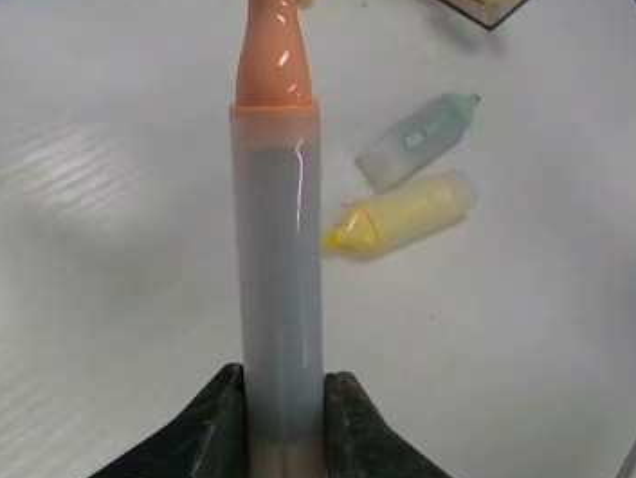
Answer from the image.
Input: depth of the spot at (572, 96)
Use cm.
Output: The spot at (572, 96) sits about 48.2 cm away.
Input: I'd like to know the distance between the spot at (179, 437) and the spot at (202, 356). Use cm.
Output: Around 16.2 cm.
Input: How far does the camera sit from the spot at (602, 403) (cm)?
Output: 37.3 cm.
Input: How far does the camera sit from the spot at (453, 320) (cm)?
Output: It's roughly 33.7 cm from the lens.
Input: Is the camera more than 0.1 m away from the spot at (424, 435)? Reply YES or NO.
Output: YES
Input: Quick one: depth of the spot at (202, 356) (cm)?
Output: Its depth is about 26.0 cm.
